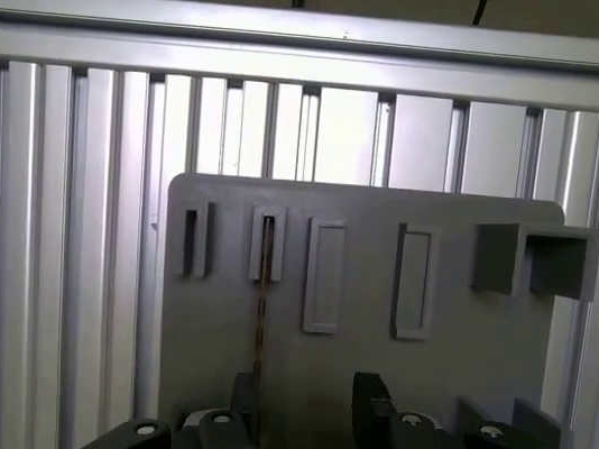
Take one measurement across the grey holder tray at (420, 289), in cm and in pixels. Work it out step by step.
Actual size ≈ 20.4 cm
Edges: (163, 329), (544, 359)
Size in the image = sqrt((544 - 163)^2 + (359 - 329)^2) = 382 px
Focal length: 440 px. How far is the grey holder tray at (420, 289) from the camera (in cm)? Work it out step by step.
Distance from the camera = focal length * actual size / size in the image = 440 * 20.4 / 382 = 23.5 cm
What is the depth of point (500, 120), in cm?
23.1
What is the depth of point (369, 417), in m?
0.125
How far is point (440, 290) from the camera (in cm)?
23.1
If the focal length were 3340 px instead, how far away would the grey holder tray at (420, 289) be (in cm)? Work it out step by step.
Distance from the camera = focal length * actual size / size in the image = 3340 * 20.4 / 382 = 178.4 cm
